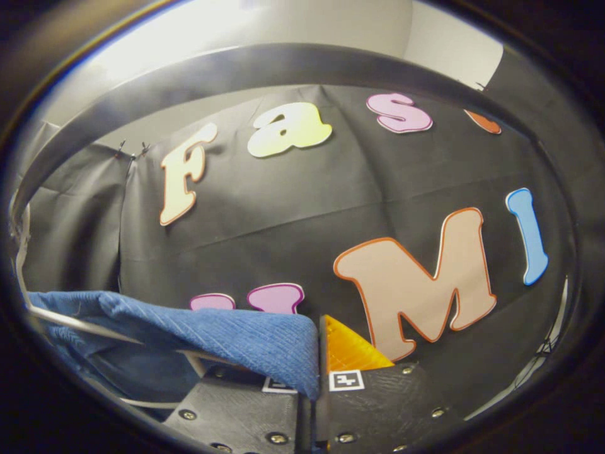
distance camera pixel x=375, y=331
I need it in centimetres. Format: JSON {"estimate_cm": 32.3}
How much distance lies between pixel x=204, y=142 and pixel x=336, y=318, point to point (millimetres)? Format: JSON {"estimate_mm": 670}
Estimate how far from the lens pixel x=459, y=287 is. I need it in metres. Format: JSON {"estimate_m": 0.304}
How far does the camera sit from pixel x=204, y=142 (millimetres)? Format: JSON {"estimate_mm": 545}
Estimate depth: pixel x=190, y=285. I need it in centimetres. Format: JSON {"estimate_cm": 42.0}
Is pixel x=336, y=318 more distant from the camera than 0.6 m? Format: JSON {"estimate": false}
